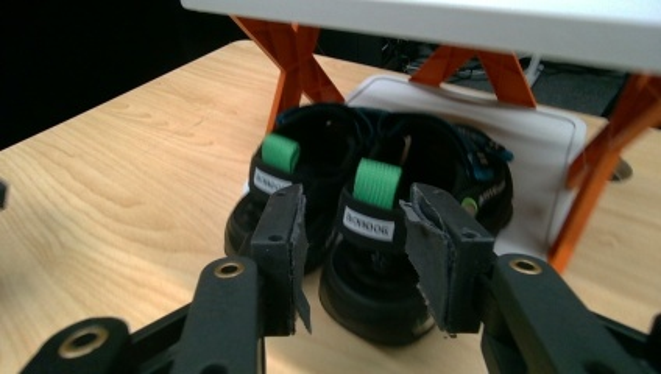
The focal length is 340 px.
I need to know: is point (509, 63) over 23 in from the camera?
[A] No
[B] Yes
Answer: A
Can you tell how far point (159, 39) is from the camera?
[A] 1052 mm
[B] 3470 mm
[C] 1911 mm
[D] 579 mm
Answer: A
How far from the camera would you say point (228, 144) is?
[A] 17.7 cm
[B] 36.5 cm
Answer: B
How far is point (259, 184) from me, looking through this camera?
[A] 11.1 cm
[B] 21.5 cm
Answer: B
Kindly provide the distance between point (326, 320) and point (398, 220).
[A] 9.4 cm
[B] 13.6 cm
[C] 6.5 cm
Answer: A
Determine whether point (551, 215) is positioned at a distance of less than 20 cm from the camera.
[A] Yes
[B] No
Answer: B
